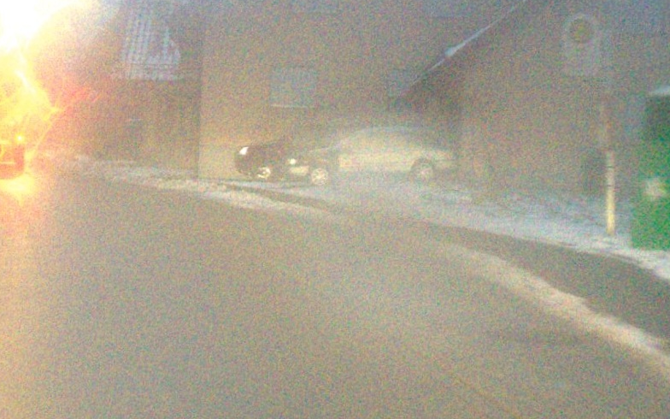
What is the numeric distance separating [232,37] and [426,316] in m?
30.2

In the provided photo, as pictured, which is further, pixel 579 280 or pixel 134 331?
pixel 579 280

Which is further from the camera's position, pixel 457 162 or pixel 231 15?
pixel 231 15

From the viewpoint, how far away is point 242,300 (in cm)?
1292

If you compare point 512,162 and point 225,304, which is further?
point 512,162

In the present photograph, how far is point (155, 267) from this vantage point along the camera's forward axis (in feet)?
51.6

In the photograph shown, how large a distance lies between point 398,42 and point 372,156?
661 cm

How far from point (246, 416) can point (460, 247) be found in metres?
11.7

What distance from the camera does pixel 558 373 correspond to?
935cm

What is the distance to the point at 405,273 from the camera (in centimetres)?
1619

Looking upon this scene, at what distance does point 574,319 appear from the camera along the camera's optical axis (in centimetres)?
1234

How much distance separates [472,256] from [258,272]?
3.73 meters

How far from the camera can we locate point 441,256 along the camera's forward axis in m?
18.9

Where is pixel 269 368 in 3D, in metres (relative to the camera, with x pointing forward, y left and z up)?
(9.21, 0.44, -1.00)

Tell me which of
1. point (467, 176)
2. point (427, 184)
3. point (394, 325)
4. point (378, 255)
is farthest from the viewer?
point (467, 176)

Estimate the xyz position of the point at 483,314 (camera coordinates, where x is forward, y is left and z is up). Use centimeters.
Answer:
(1279, -133, -90)

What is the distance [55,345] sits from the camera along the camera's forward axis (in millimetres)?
9863

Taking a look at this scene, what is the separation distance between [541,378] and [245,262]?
315 inches

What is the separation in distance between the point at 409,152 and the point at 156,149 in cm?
1604

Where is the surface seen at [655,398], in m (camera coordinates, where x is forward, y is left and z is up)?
(8.54, -1.89, -1.06)

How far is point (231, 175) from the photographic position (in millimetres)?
41302

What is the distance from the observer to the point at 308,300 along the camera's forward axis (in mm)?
12980

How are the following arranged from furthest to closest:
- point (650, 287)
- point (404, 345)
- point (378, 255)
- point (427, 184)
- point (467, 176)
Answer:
point (467, 176), point (427, 184), point (378, 255), point (650, 287), point (404, 345)
